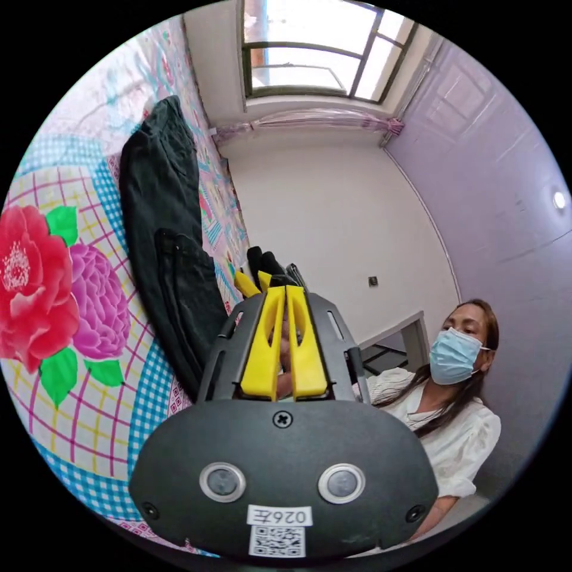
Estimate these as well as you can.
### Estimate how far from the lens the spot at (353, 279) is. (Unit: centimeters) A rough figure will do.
126

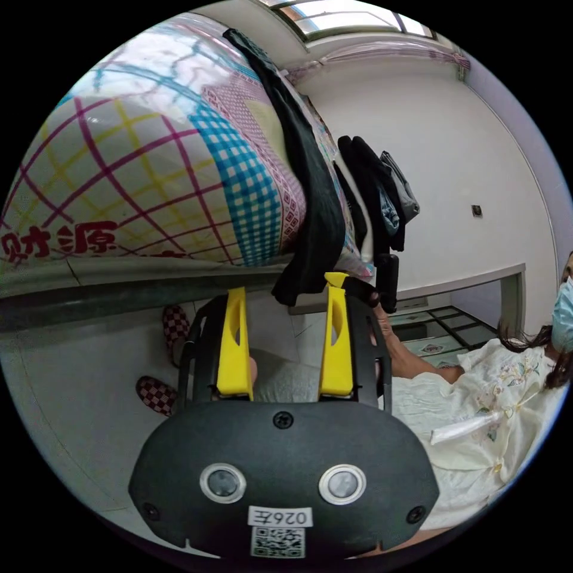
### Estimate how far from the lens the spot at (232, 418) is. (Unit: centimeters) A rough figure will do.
4

